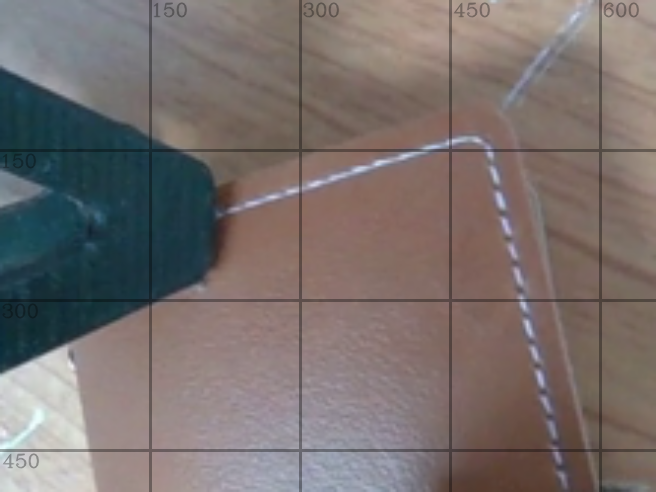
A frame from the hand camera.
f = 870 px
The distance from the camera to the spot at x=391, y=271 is 10 cm.
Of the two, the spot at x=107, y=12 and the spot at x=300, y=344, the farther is the spot at x=107, y=12.
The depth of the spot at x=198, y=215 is 11 cm.
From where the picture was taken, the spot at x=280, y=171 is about 11 cm away.
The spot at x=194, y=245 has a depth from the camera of 11 cm.
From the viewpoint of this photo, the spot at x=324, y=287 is 11 cm away.
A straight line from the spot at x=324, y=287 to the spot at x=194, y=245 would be 2 cm long.
